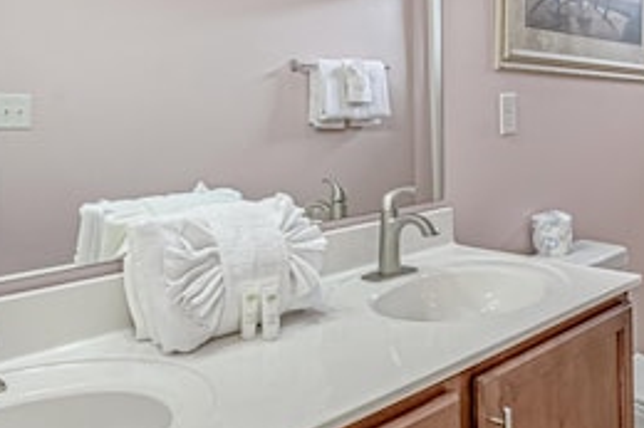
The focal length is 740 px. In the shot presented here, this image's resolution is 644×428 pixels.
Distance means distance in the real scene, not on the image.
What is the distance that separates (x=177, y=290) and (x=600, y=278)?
3.11 ft

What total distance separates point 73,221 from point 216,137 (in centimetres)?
32

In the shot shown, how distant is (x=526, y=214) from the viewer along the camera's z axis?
222 centimetres

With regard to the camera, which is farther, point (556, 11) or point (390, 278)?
point (556, 11)

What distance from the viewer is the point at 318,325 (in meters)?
1.39

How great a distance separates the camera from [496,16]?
80.0 inches

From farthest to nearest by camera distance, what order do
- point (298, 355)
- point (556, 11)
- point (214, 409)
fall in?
point (556, 11)
point (298, 355)
point (214, 409)

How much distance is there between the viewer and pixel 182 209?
56.8 inches

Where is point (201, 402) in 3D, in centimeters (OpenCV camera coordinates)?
(-16, 25, 108)

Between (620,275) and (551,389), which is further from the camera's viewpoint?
(620,275)

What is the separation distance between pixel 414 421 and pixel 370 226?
2.27 ft

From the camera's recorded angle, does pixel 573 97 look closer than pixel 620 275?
No

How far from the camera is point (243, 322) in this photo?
132 centimetres

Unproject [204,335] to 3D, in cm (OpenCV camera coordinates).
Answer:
(-18, 19, 127)

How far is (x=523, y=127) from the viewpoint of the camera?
218 cm

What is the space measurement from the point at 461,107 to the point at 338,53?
0.45 m

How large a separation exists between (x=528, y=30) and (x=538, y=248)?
2.16 feet

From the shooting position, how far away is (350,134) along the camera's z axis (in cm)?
176

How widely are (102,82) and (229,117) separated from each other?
0.28 m

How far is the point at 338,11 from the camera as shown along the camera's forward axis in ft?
5.58

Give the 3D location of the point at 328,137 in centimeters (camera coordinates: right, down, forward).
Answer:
(2, -18, 172)

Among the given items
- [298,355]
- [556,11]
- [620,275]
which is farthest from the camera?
[556,11]

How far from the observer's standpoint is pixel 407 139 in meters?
1.87
